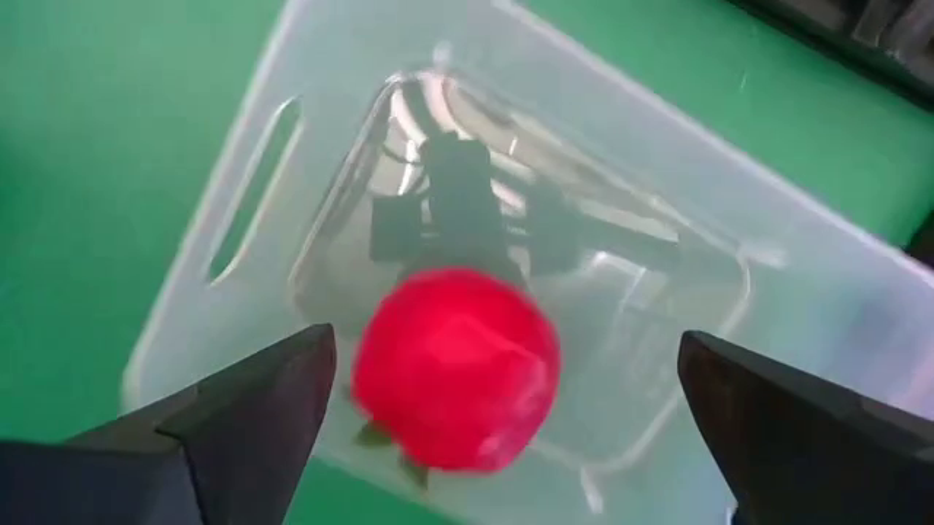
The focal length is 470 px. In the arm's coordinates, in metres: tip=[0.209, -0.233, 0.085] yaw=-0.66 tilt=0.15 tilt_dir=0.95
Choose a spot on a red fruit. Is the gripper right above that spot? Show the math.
Red fruit: pixel (458, 359)
Spot straight below the gripper: (495, 266)
Gap right in the image ≈ -0.013 m
Gap up in the image ≈ -0.014 m
Image right, in the arm's axes = (cos(yaw), sin(yaw)) = (cos(-0.66), sin(-0.66)) = (0.790, -0.613)
Image up, in the arm's axes = (-sin(yaw), cos(yaw)) = (0.613, 0.790)
Move = gap right · image right + gap up · image up = -0.013 · (0.790, -0.613) + (-0.014) · (0.613, 0.790) = (-0.019, -0.003) m
Goal = tip + move = (0.209, -0.233) + (-0.019, -0.003) = (0.190, -0.236) m
Distance to move = √((-0.019)² + (-0.003)²) = 0.019 m
Lined up (within 0.02 m)? 0.019 < 0.02, so yes
